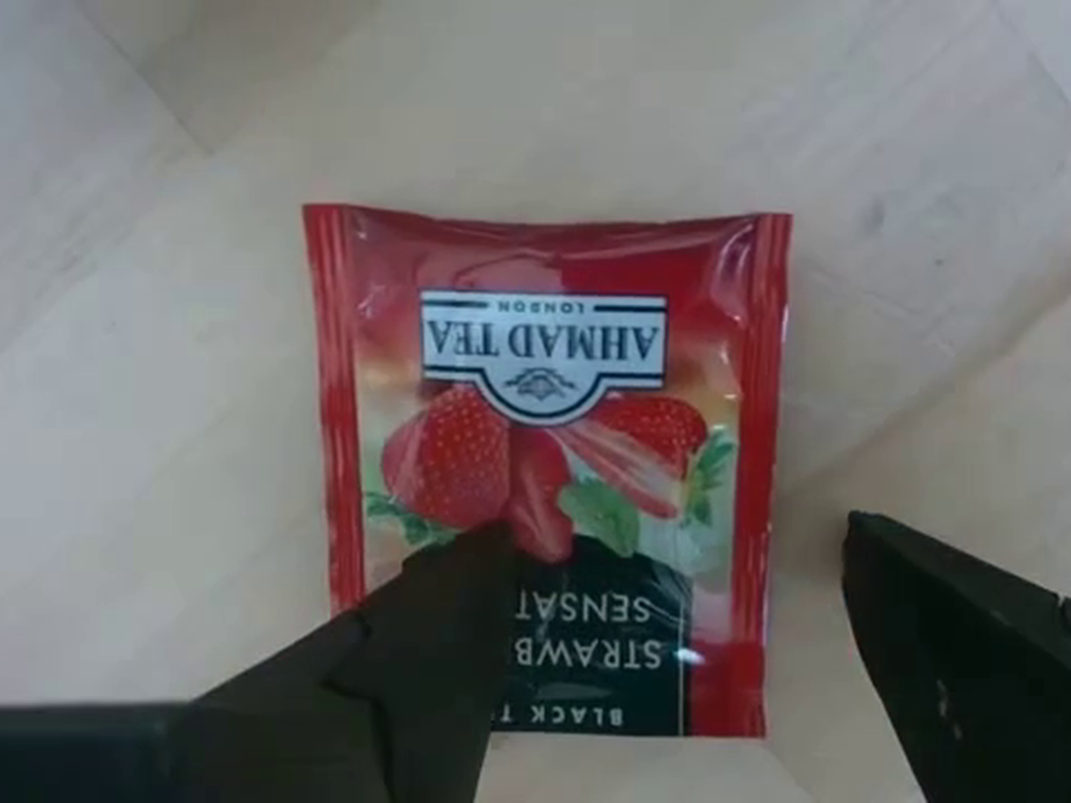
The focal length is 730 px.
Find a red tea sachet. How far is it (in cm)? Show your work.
Location: (550, 355)
Edge pixels: (537, 730), (547, 226)
Span in the image = sqrt((547 - 537)^2 + (730 - 226)^2) = 504 px
True span ≈ 6.8 cm
Depth = focal length * true span / span in the image = 730 * 6.8 / 504 = 9.8 cm
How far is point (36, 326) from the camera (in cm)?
9.4
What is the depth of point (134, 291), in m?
0.092
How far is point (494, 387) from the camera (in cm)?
9.3
